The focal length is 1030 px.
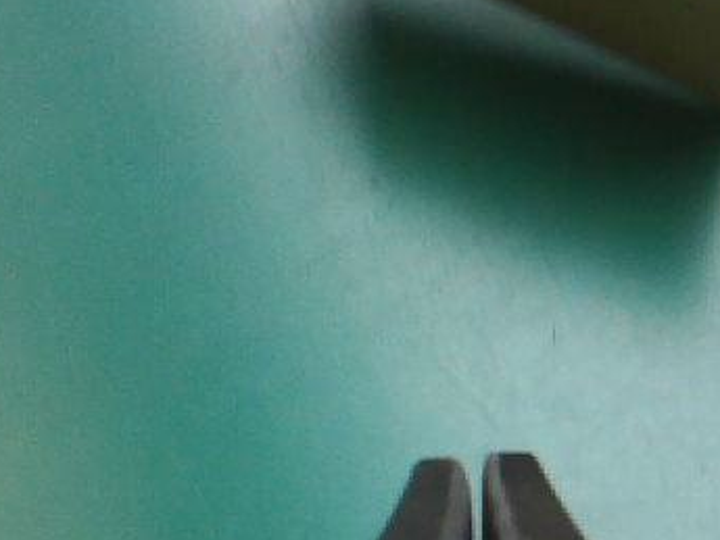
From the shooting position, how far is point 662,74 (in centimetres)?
37.8

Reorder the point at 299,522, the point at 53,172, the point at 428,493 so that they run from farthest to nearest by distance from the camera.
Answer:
the point at 53,172 → the point at 299,522 → the point at 428,493

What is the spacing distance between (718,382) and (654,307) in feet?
0.107

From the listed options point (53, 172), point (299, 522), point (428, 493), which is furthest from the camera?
point (53, 172)

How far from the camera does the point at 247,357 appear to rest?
35.2 cm

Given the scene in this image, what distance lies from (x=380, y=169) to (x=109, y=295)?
0.105 m

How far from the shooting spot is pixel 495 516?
0.099m

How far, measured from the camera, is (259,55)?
0.417 metres

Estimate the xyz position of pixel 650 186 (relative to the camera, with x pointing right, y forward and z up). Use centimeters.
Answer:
(10.3, 35.8, 3.0)

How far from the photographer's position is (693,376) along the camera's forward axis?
32.1 centimetres

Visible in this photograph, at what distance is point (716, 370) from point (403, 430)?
0.334 feet

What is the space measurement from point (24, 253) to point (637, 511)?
0.234 meters

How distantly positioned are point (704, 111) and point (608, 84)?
0.037m

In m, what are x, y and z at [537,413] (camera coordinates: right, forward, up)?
(0.056, 0.324, -0.046)

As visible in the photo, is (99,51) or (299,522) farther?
(99,51)

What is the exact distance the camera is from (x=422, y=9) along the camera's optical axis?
1.367ft

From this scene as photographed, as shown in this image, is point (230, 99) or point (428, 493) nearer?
point (428, 493)

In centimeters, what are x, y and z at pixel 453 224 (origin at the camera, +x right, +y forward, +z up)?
(3.3, 36.4, 1.6)

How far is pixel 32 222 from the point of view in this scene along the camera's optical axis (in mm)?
395

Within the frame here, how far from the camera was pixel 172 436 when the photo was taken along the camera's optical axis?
34.2 centimetres

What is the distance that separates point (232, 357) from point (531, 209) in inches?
4.54

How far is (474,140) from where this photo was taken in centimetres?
38.1

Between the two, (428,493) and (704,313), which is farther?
(704,313)
